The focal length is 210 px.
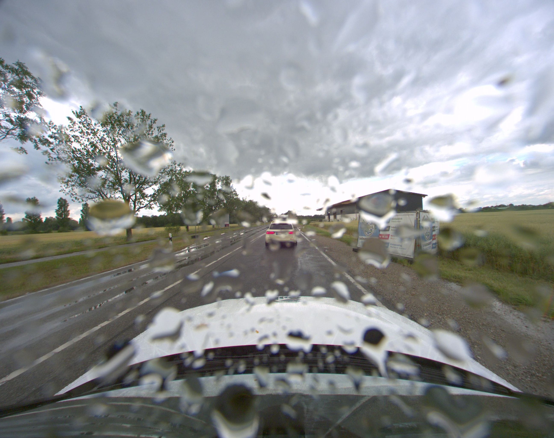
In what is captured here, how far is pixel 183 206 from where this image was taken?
36446mm

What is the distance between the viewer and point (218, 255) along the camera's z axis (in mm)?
9409

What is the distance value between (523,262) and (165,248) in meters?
16.7

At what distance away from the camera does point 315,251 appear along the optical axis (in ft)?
32.5

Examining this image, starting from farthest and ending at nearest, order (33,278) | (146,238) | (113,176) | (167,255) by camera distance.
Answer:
(146,238) > (113,176) > (167,255) > (33,278)

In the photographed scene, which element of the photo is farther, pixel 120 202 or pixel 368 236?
pixel 120 202

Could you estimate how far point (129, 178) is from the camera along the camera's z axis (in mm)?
22493

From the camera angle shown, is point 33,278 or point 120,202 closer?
point 33,278

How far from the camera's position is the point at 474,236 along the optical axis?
26.4 feet

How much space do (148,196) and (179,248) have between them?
12598mm

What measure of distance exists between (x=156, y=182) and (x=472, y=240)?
935 inches

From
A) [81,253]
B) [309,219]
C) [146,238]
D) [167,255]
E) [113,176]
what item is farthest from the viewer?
[309,219]

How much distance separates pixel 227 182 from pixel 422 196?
205 ft

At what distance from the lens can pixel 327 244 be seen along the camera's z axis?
1325 centimetres

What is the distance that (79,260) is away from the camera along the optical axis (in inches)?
411

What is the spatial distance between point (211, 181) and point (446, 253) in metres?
45.6

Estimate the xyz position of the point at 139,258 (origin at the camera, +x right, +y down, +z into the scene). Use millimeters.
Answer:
(-6548, 1873, 9572)

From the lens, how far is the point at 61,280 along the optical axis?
628 cm

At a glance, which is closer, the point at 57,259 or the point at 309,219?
the point at 57,259

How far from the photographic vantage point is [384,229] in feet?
29.5

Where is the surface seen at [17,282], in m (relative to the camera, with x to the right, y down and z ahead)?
(-8.29, 2.00, 6.53)

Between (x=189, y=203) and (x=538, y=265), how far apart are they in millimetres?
36813

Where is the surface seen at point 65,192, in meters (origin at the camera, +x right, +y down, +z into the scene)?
(-20.42, -2.40, 19.67)
